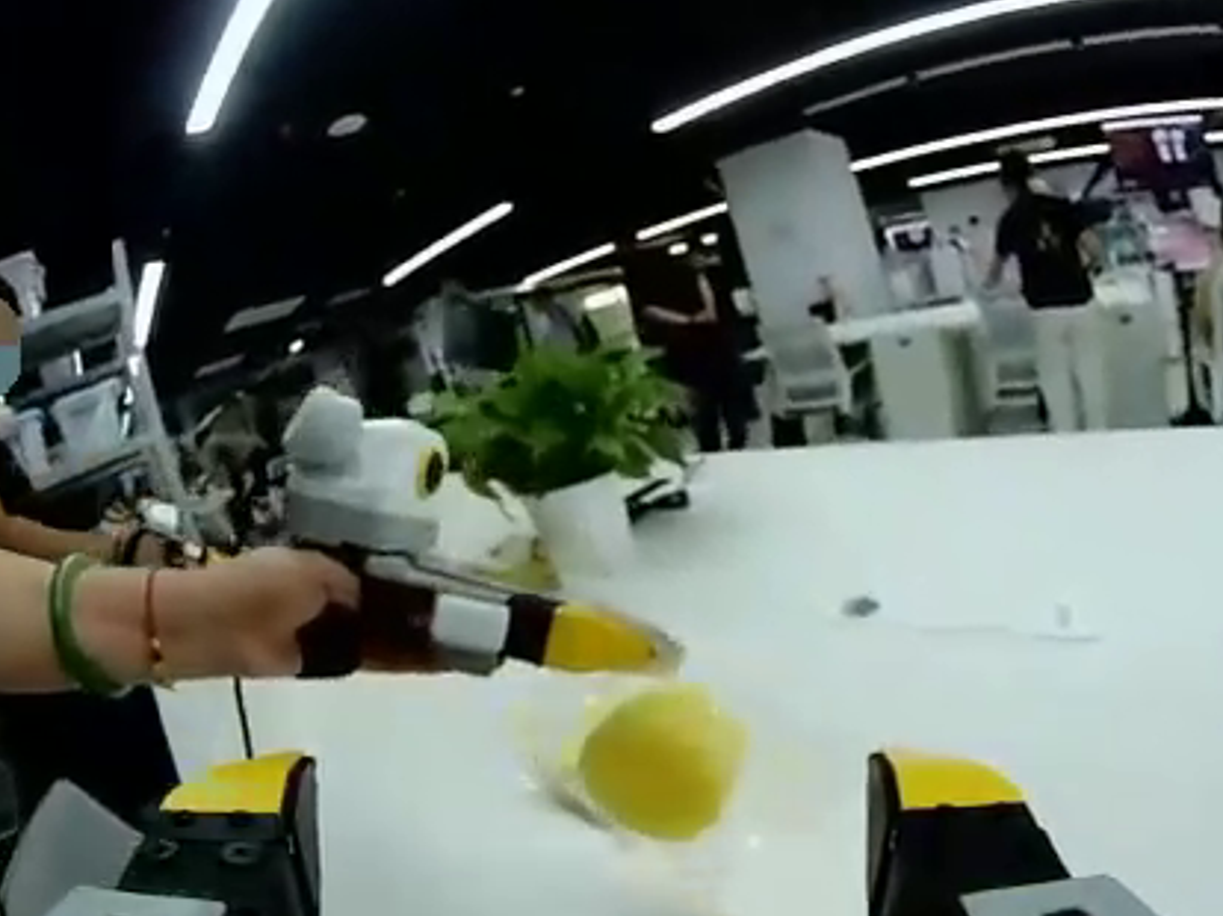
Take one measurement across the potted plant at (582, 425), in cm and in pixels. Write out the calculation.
Physical size ≈ 26.1 cm
Edge pixels: (518, 494), (643, 360)
Size in pixels = sqrt((643 - 518)^2 + (494 - 360)^2) = 183 px
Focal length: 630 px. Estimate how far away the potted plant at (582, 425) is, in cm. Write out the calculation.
Distance = focal length * physical size / size in pixels = 630 * 26.1 / 183 = 89.9 cm
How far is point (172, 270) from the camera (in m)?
3.750
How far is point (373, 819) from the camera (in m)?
0.452
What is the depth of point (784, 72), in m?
3.219
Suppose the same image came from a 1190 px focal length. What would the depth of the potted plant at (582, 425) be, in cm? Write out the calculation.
Distance = focal length * physical size / size in pixels = 1190 * 26.1 / 183 = 169.7 cm
